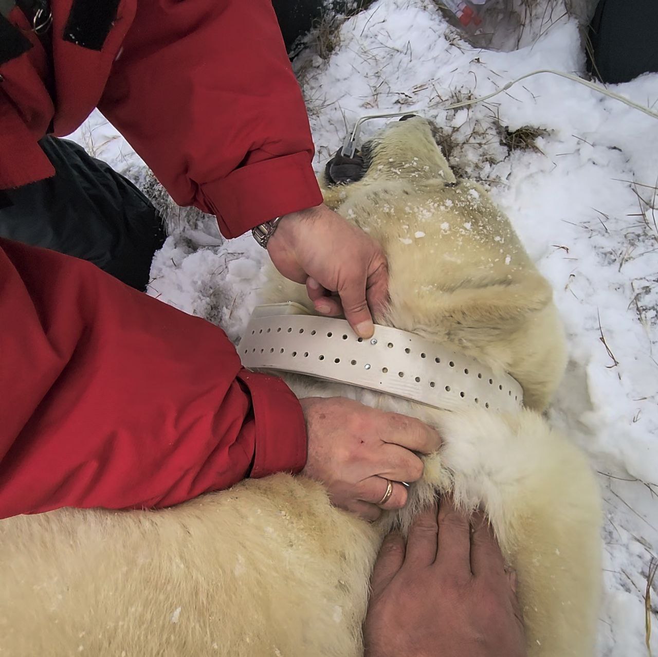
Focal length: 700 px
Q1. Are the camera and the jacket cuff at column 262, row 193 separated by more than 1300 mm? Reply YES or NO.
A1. NO

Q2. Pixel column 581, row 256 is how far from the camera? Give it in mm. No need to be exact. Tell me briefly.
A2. Somewhere near 1134 mm.

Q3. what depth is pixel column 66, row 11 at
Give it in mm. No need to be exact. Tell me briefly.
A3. That's 666 mm.

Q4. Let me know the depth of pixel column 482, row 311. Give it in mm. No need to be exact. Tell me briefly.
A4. About 768 mm.

